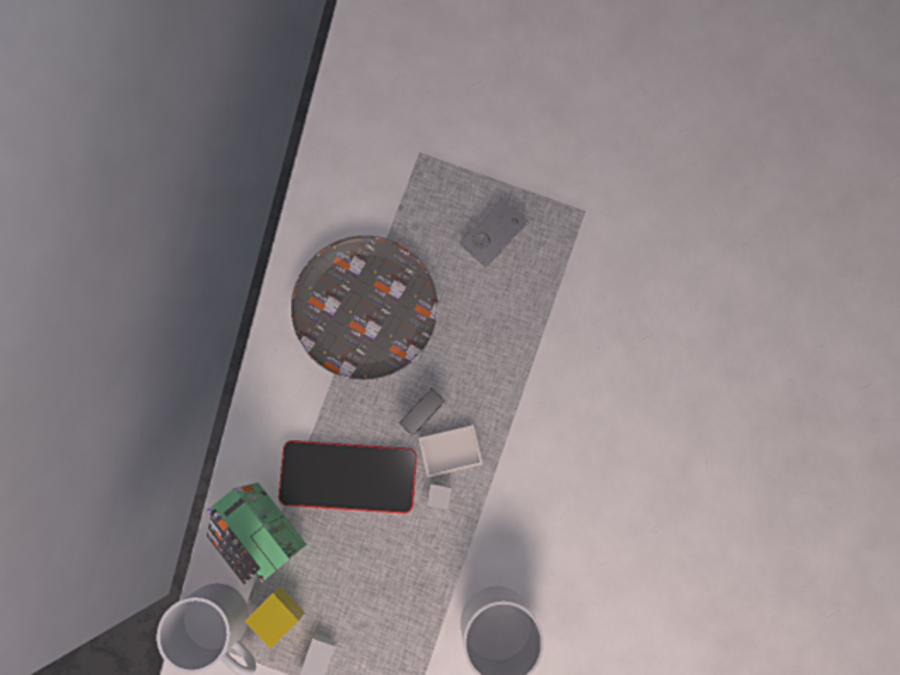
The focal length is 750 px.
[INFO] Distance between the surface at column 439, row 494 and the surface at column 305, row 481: 16 cm
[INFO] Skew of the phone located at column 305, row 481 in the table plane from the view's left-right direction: 4 degrees
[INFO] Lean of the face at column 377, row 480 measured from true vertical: 90 degrees
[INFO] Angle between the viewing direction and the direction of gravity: 8 degrees
